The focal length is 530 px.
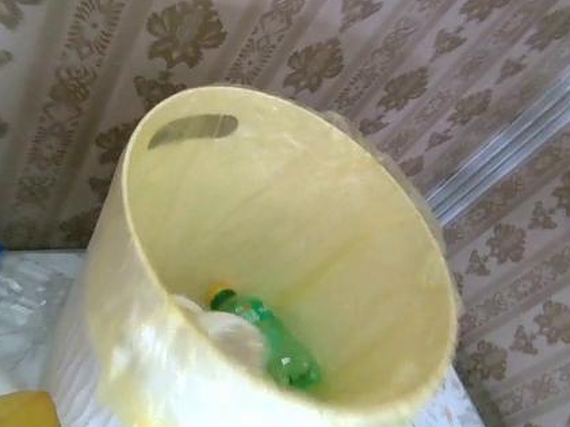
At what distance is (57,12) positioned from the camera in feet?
1.243

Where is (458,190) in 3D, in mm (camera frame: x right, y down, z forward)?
(290, -38, 867)

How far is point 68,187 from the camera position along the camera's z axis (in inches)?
21.11

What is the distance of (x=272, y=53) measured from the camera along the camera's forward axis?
48.7 centimetres

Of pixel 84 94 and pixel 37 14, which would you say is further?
pixel 84 94

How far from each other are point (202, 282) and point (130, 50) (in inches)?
9.32

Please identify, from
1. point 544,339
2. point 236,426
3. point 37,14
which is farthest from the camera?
point 544,339

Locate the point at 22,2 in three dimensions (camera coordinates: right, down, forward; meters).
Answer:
(-0.177, -0.143, 0.363)

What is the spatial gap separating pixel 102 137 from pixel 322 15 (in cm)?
23.0

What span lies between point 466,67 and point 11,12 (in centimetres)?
47.2

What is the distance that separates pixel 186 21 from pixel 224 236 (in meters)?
0.196

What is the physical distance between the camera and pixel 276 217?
0.506 meters

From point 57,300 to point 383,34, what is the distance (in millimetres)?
408

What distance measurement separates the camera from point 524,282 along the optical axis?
2.619 feet

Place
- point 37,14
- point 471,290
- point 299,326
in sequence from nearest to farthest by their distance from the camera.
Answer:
point 37,14
point 299,326
point 471,290

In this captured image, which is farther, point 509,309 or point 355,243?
point 509,309

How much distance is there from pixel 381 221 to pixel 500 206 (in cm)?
45.3

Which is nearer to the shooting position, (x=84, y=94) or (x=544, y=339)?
(x=84, y=94)

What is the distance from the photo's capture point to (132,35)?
417 millimetres

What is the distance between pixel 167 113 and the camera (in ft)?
1.213

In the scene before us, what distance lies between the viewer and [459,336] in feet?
2.914

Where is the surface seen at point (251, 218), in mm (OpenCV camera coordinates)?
(-32, 5, 504)

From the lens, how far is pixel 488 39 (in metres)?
0.586
